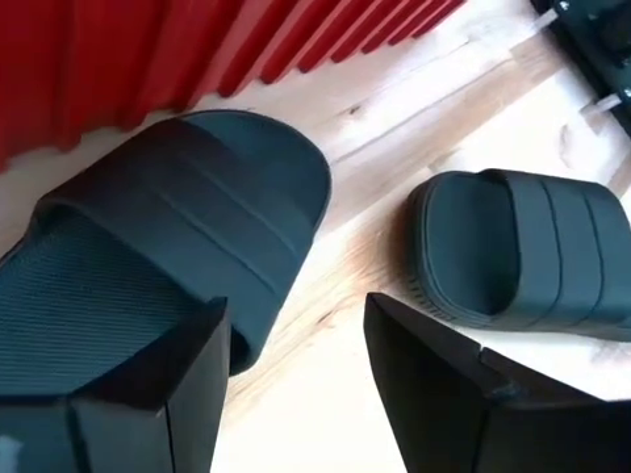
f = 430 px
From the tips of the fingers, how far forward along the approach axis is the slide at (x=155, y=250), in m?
0.040m

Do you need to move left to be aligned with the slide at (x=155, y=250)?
yes

